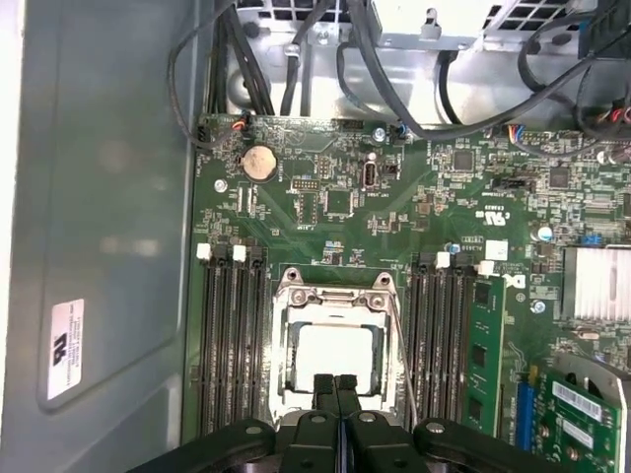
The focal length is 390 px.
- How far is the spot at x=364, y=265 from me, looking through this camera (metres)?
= 0.236
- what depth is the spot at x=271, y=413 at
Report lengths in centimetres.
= 23.4
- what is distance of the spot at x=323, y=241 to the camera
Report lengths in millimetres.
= 236
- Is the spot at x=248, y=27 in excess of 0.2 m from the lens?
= yes
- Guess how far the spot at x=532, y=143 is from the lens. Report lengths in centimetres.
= 23.5
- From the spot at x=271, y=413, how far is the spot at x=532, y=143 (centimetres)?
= 22.6
